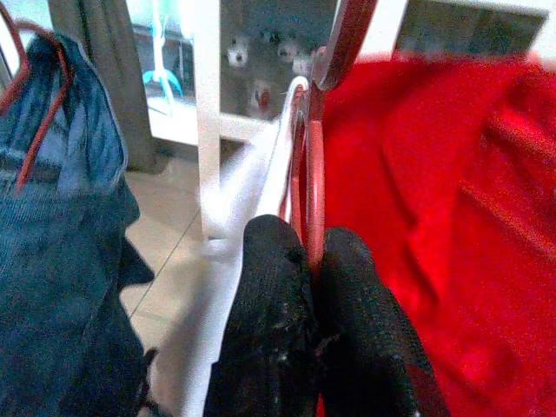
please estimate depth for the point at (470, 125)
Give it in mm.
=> That's 182 mm.
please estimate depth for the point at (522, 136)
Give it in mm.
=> That's 168 mm.
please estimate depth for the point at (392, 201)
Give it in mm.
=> That's 221 mm.
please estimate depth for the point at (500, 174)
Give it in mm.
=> That's 177 mm.
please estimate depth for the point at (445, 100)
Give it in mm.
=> That's 186 mm.
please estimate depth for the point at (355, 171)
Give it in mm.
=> That's 238 mm.
